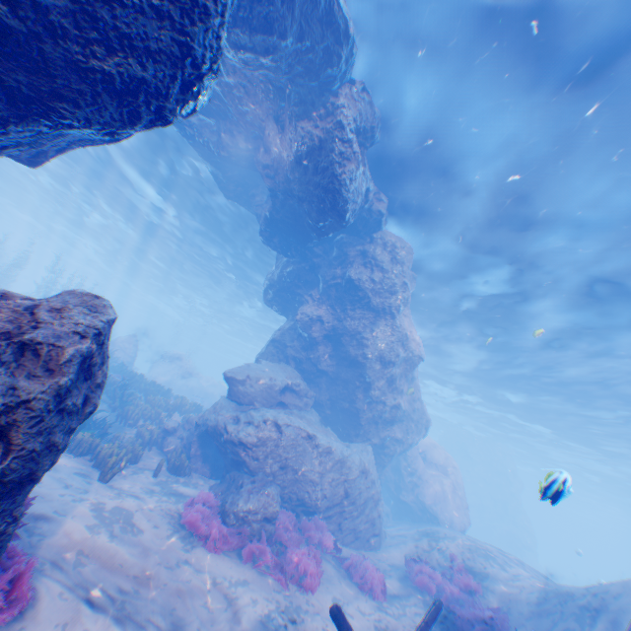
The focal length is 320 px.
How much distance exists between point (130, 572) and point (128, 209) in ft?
83.7

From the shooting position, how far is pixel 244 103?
9.19 metres

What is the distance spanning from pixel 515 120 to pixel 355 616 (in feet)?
45.7

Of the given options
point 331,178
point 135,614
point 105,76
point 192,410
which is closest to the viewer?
point 105,76

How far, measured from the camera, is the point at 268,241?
13.9 meters

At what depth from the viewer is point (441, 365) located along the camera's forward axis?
2716 centimetres

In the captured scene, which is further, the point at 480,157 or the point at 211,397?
the point at 211,397

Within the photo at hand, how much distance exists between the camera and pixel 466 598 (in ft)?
32.8

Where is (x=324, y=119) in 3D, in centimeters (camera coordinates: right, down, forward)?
(26, -549, 884)

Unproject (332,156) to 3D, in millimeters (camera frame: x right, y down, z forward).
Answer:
(477, -4400, 8719)

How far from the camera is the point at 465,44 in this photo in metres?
7.67

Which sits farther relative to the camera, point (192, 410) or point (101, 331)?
point (192, 410)

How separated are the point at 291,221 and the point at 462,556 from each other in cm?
1471

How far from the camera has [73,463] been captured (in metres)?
8.59

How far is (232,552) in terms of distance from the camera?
8148 millimetres

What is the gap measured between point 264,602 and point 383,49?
14.0 m

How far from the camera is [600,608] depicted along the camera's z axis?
842 cm

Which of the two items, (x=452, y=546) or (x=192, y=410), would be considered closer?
(x=452, y=546)

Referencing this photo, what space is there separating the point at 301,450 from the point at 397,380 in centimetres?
579

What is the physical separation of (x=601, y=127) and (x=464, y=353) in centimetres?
1730

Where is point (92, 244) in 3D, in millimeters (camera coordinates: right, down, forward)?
(-27140, -8687, 38344)

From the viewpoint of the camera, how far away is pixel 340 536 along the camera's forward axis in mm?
11922

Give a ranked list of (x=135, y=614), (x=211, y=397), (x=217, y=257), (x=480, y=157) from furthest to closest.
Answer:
(x=211, y=397) → (x=217, y=257) → (x=480, y=157) → (x=135, y=614)
